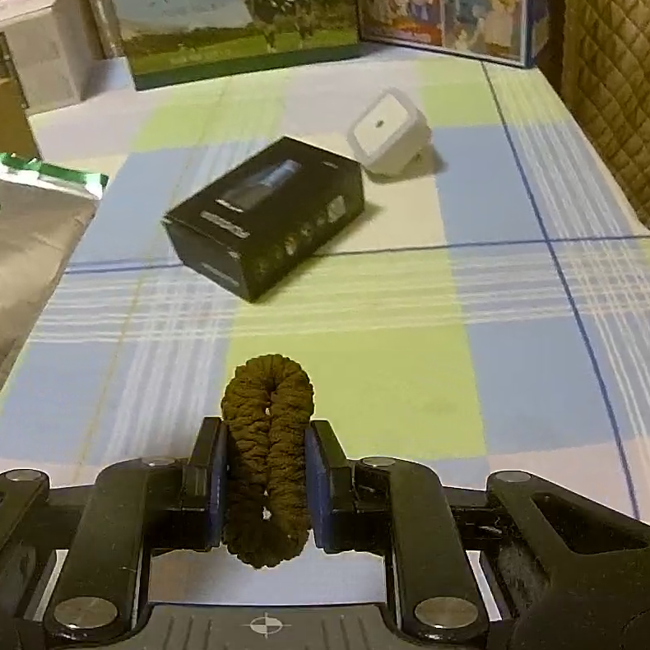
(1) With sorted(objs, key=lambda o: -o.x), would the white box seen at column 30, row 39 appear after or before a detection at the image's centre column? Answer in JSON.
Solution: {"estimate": "after"}
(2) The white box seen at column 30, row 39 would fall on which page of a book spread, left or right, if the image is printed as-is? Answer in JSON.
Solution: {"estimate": "left"}
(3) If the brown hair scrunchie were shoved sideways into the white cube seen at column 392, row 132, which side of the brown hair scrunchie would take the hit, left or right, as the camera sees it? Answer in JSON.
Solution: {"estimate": "right"}
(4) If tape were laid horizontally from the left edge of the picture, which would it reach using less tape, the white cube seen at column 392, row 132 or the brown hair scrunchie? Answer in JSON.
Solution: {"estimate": "the brown hair scrunchie"}
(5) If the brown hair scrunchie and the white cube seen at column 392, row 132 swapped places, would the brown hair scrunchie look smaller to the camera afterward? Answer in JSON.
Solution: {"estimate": "yes"}
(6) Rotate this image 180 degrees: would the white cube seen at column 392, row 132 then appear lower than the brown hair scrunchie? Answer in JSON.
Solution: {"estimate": "yes"}
